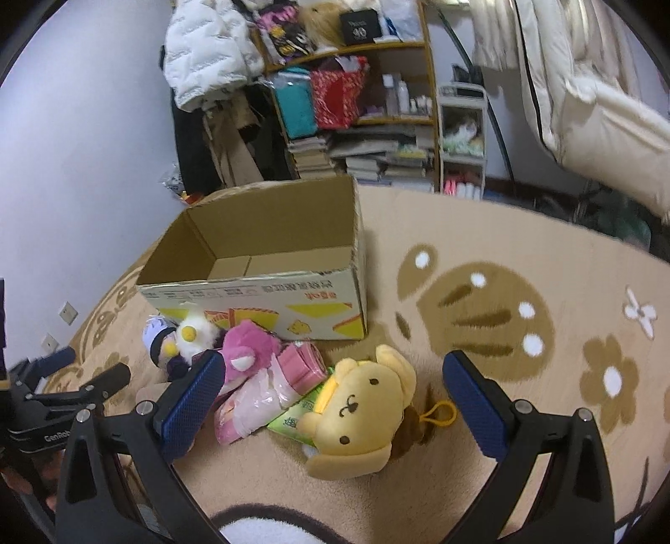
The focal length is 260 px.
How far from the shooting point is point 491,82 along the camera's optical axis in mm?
731

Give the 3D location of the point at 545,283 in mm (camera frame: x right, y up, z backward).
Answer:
(269, -7, -249)

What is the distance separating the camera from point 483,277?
279mm

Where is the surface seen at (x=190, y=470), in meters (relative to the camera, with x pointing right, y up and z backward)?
(-0.150, -0.201, -0.183)

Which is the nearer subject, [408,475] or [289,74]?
[408,475]

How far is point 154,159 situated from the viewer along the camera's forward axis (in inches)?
38.96

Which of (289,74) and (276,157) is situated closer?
(289,74)

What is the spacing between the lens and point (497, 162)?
3.275ft

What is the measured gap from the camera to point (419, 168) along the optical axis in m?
0.999

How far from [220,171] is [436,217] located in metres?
1.107

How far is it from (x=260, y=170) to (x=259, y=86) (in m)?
0.457

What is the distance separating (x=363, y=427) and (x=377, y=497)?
0.086 meters

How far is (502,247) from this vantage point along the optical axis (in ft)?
1.006

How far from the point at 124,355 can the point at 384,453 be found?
40.3cm

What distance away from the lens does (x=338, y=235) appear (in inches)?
13.18

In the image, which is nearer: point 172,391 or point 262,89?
point 172,391

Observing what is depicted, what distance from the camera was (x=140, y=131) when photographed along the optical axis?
0.861m

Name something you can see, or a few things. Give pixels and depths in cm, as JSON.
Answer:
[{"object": "beige patterned rug", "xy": [502, 301], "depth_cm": 25.1}, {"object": "lilac-haired doll", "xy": [156, 339], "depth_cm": 24.3}, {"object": "white fluffy toy", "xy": [194, 332], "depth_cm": 22.5}, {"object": "yellow dog plush", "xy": [359, 414], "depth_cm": 15.5}, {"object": "pink plush", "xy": [247, 347], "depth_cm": 20.3}, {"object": "cluttered shelf", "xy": [356, 92], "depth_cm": 79.0}]
